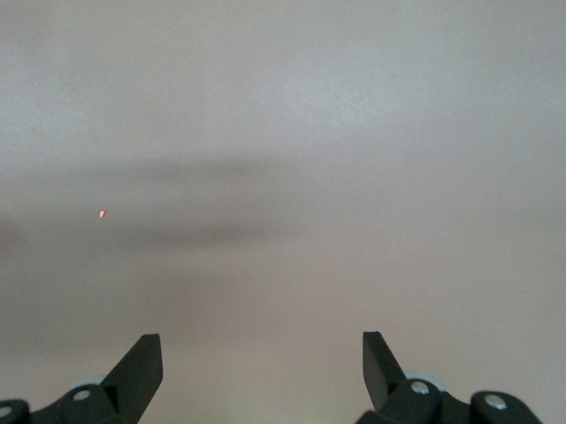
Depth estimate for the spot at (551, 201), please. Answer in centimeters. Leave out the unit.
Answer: 55.4
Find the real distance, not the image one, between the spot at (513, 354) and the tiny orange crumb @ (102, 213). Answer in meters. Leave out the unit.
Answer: 0.767
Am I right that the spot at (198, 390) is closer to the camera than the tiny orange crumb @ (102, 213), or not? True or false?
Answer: false
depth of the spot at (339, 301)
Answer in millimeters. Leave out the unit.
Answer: 596
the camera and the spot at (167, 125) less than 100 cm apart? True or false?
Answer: true
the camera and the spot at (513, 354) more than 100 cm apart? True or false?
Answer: false
